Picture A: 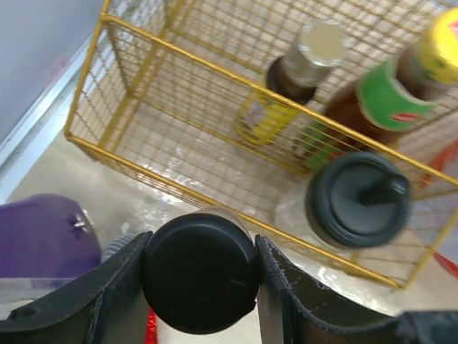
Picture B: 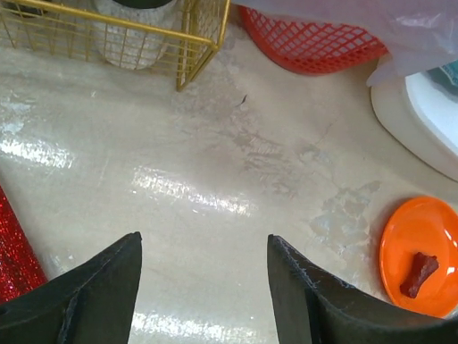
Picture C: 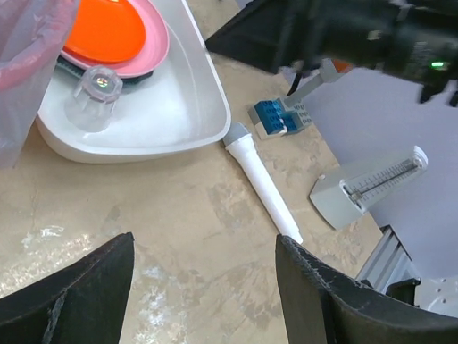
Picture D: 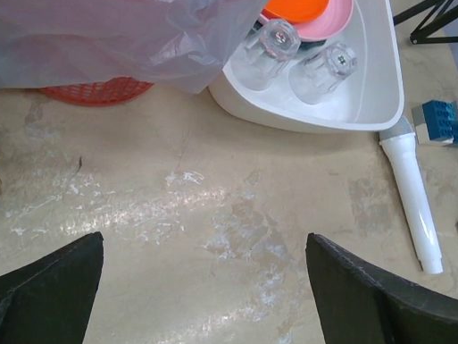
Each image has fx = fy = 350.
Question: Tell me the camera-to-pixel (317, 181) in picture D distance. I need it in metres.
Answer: Roughly 0.468m.

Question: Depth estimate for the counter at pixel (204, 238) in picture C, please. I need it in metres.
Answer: That's 0.509m.

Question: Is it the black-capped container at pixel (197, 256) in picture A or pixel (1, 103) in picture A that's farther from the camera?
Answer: Pixel (1, 103) in picture A, I'd say.

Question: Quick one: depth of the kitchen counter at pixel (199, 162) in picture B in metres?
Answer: Somewhere near 0.354m.

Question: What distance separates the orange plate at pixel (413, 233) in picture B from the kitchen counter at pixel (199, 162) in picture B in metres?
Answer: It comes to 0.289m.

